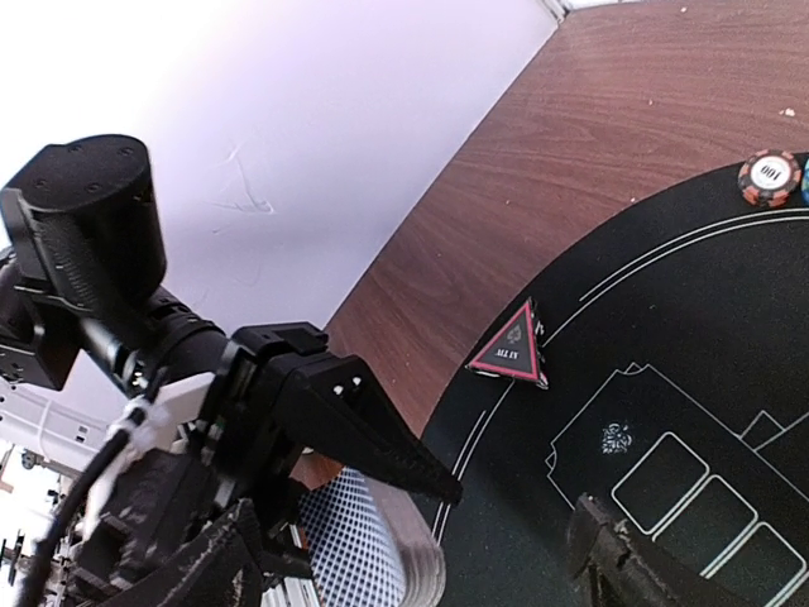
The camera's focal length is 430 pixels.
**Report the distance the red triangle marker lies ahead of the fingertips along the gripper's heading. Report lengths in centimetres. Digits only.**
18.3

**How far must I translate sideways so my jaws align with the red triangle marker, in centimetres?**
6.5 right

